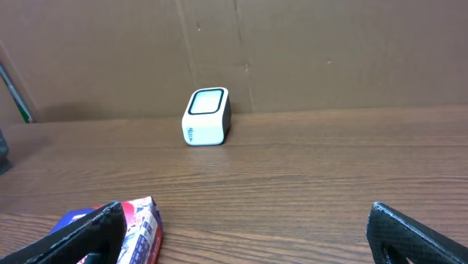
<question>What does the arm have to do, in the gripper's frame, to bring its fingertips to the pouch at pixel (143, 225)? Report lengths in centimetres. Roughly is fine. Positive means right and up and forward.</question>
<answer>[-11, -14, 13]</answer>
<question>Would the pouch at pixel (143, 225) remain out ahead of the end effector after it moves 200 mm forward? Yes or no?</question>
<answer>No</answer>
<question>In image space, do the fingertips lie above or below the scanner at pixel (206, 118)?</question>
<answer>Below</answer>
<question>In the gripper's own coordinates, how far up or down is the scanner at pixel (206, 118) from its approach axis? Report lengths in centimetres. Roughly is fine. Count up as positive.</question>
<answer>-13</answer>
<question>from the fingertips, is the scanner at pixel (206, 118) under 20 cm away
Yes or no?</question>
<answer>No</answer>
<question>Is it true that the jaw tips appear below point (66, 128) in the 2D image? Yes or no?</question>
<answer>Yes</answer>
